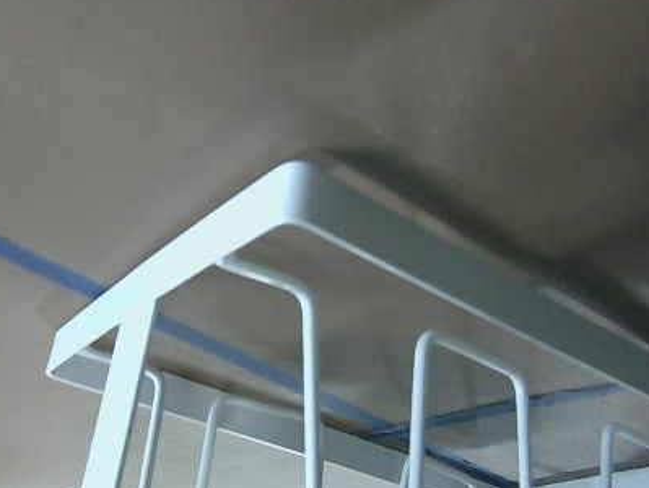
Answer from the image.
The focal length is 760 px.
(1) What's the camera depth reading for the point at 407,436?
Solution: I'd say 11.7 inches.
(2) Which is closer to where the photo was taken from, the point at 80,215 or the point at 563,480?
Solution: Pretty sure it's the point at 80,215.
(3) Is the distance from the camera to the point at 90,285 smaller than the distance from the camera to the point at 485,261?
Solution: no
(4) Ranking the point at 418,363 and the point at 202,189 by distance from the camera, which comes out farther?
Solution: The farther one is the point at 418,363.
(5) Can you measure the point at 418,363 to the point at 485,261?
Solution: ~1.4 inches
